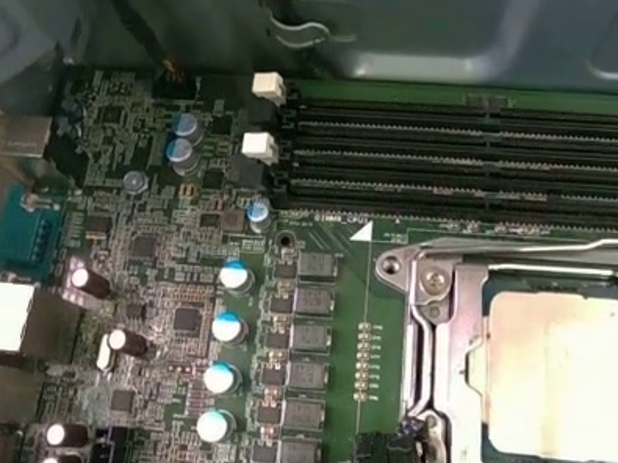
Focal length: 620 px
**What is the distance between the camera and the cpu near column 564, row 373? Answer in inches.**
6.4 in.

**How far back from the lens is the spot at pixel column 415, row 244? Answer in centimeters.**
18.5 cm.

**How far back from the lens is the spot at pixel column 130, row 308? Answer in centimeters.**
18.7 cm.

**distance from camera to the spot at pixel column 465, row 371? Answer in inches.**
6.6 in.

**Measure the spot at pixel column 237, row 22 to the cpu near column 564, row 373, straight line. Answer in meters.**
0.137 m.

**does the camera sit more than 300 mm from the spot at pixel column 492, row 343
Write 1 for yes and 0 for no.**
0

